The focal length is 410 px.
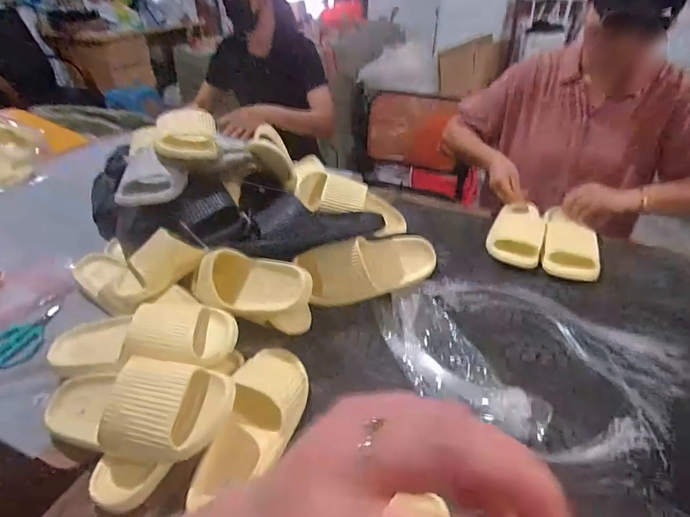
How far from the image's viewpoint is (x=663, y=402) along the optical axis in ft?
1.916

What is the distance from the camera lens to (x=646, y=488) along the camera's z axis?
0.494 m

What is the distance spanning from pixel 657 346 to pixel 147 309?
78.7 centimetres

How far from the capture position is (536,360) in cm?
65.2

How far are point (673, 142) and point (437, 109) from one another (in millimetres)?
1293

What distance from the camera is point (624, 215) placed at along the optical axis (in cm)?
93.9

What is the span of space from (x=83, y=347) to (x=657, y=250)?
1.115 meters

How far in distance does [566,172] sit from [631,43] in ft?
1.073

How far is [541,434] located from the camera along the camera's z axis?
52.9 cm

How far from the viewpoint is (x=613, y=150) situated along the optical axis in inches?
39.12

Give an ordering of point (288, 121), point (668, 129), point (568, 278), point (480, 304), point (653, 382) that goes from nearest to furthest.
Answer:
point (653, 382) < point (480, 304) < point (568, 278) < point (668, 129) < point (288, 121)

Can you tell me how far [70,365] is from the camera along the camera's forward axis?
1.988ft

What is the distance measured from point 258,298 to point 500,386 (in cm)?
38.4

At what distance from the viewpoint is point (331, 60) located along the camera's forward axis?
2180 millimetres

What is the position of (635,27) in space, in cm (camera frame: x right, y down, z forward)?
(53.8, -42.8, 76.5)

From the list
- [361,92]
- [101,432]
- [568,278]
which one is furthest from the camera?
[361,92]

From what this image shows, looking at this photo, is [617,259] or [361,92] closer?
[617,259]

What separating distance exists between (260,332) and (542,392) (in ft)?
1.507

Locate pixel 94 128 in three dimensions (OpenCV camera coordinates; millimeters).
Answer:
(-830, -431, 1370)

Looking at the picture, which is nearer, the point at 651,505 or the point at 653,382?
the point at 651,505

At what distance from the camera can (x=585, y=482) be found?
509 millimetres

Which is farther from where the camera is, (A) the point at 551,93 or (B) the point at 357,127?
(B) the point at 357,127

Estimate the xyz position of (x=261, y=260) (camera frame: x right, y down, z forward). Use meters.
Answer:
(-0.131, 0.003, 0.648)
